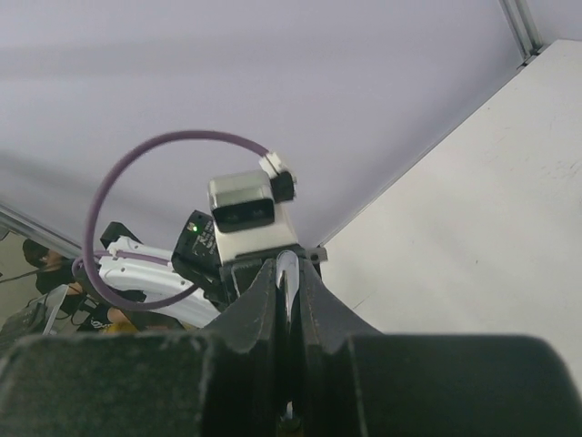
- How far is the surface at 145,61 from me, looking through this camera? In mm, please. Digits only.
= 629
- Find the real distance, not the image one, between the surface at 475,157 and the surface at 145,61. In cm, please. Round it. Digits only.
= 64
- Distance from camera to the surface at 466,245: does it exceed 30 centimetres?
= yes
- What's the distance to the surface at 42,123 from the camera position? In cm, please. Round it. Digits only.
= 64
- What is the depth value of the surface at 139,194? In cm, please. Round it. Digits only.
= 76
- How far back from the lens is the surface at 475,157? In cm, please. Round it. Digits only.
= 68
